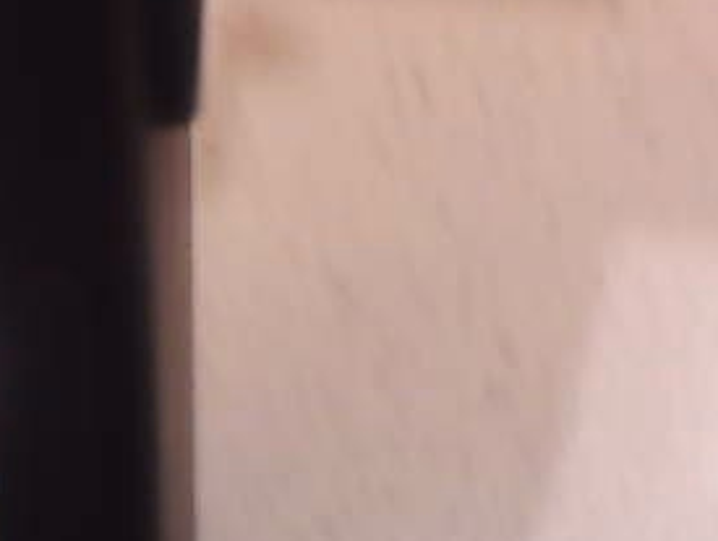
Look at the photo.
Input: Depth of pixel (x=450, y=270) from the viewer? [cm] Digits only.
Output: 16.6
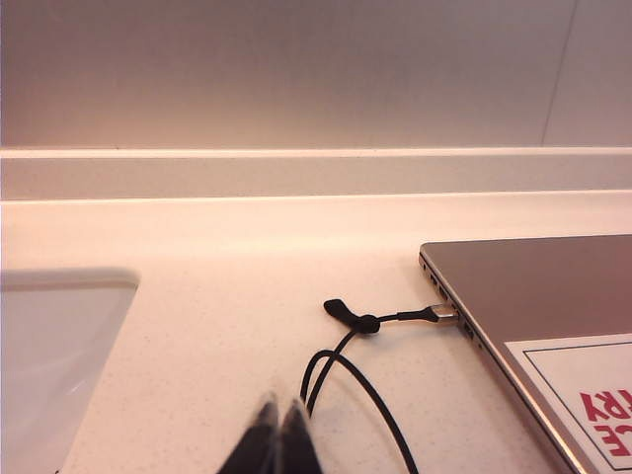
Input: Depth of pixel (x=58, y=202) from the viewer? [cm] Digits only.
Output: 48.5
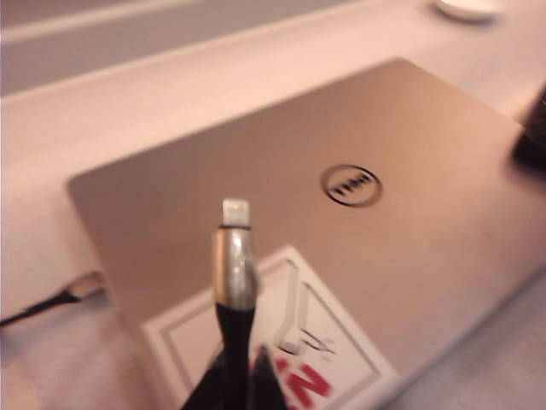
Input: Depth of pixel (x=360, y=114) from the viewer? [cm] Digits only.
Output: 32.1
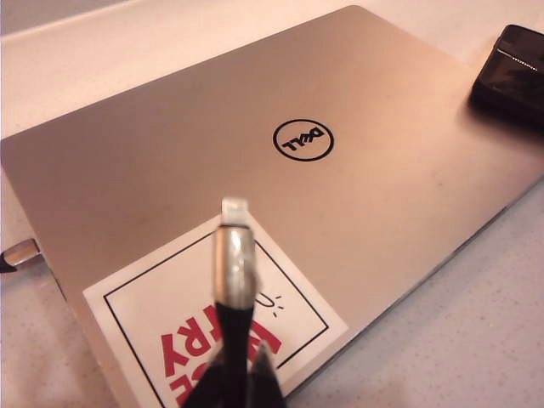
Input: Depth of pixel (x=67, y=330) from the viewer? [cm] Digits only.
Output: 19.5
